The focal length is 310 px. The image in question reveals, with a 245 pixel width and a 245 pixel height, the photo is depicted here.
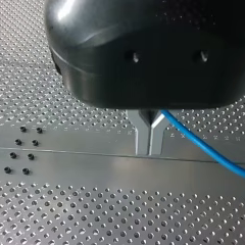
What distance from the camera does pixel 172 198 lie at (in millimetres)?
487

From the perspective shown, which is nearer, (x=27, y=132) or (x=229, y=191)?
(x=229, y=191)

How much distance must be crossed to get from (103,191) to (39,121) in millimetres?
199

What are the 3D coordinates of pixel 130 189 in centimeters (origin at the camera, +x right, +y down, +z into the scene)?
(1.2, 10.8, 49.6)

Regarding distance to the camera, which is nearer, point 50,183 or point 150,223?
point 150,223

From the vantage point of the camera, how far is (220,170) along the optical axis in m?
0.522

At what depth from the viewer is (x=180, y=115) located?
1.995 ft

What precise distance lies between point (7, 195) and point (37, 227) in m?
0.076

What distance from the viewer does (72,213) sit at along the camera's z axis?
1.532 ft

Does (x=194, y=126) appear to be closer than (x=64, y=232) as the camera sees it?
No

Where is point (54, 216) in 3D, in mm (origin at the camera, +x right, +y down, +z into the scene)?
(-102, 142, 463)

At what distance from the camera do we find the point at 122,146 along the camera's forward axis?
555 millimetres

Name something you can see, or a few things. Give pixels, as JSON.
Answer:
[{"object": "blue cable", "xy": [223, 159]}]

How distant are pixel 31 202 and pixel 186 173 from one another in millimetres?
254

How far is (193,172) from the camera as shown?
521mm

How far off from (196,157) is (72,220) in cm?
23.5

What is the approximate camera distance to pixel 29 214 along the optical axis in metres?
0.467

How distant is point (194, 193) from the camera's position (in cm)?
49.3
